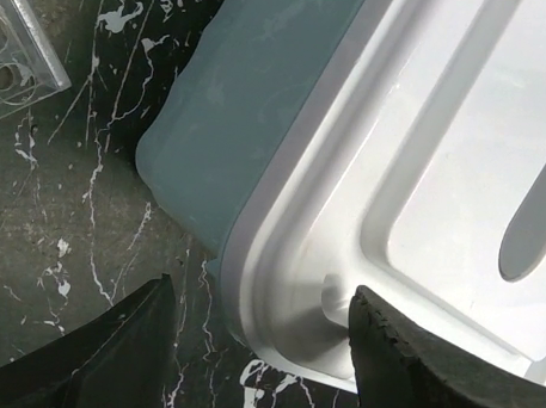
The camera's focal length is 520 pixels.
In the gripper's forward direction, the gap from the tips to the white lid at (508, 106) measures 0.044 m.
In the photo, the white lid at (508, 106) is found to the right of the gripper.
